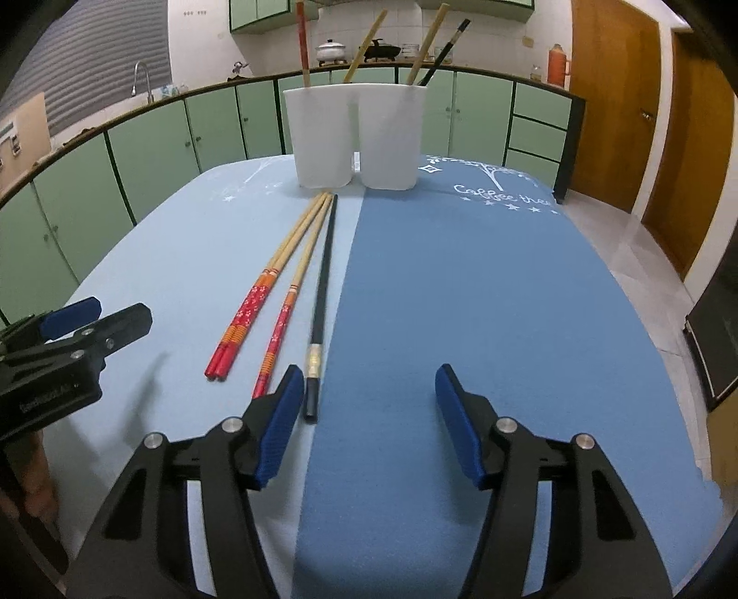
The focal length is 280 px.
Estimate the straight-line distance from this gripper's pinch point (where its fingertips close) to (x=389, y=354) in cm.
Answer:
2.1

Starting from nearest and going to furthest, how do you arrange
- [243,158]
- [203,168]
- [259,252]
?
[259,252] < [203,168] < [243,158]

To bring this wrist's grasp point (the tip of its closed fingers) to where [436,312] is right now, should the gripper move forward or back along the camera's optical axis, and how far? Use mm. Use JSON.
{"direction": "forward", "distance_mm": 38}

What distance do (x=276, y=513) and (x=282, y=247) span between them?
185mm

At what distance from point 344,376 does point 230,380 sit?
0.061 meters

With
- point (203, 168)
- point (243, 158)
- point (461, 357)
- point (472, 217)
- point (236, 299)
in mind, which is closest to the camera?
point (461, 357)

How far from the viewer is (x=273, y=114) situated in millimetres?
1713

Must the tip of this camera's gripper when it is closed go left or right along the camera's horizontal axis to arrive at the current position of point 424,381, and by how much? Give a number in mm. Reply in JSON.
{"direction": "right", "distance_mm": 25}

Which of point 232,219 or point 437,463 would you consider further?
point 232,219

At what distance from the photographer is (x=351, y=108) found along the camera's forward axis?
0.239 m

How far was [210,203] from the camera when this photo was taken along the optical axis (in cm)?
30.4

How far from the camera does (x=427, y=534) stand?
0.081 m

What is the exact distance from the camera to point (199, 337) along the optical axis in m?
0.154

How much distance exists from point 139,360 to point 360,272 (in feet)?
0.550

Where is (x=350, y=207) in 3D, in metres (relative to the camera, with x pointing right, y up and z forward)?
(-0.020, 0.093, 0.270)

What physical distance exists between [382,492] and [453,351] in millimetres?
82

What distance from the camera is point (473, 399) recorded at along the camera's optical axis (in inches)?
3.42

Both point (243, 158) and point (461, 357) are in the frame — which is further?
point (243, 158)

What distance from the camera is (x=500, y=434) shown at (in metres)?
0.067

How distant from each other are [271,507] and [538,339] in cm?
16.7

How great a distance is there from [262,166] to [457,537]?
484 millimetres

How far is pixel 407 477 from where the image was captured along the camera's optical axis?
100 mm

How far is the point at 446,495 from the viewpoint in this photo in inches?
3.65

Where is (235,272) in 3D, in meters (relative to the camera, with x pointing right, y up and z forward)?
(-0.105, 0.022, 0.199)

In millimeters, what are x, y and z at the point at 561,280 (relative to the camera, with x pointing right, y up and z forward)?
(152, 17, 189)

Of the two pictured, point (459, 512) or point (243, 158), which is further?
point (243, 158)

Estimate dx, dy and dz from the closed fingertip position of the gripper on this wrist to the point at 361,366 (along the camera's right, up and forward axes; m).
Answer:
(-0.006, 0.004, 0.011)
